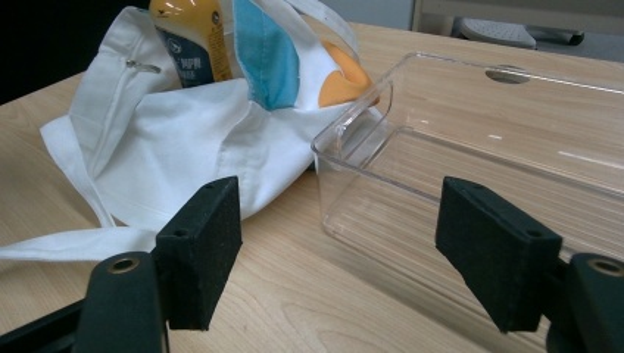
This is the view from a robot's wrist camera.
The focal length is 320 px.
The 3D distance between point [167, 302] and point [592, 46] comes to 2326 mm.
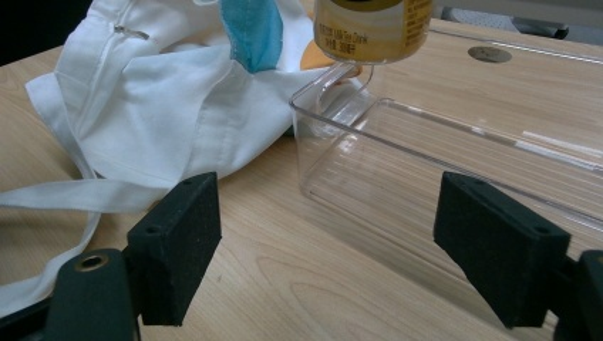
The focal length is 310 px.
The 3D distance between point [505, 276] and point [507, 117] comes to 277 mm.
